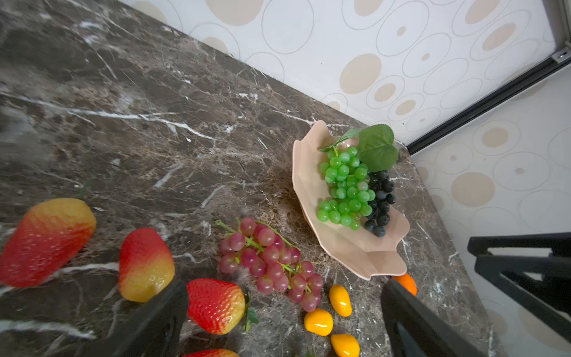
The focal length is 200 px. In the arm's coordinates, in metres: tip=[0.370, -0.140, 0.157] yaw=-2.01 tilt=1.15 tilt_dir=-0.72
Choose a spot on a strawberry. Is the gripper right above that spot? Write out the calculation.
Strawberry: pixel (215, 304)
Going straight down, the gripper lands at: (209, 309)
Offset right in the picture ≈ 0.004 m
Offset up in the picture ≈ 0.003 m
Picture right, in the arm's axes = (cos(yaw), sin(yaw)) = (cos(-2.01), sin(-2.01)) = (-0.425, -0.905)
Picture up, in the arm's axes = (-sin(yaw), cos(yaw)) = (0.905, -0.425)
Move = offset right · picture right + offset up · picture up = 0.004 · (-0.425, -0.905) + 0.003 · (0.905, -0.425) = (0.001, -0.005) m
Target = tip + move = (0.370, -0.140) + (0.001, -0.005) = (0.371, -0.145) m
Distance to move = √(0.001² + (-0.005)²) = 0.005 m
Lined up (within 0.02 m)? 0.005 < 0.02, so yes
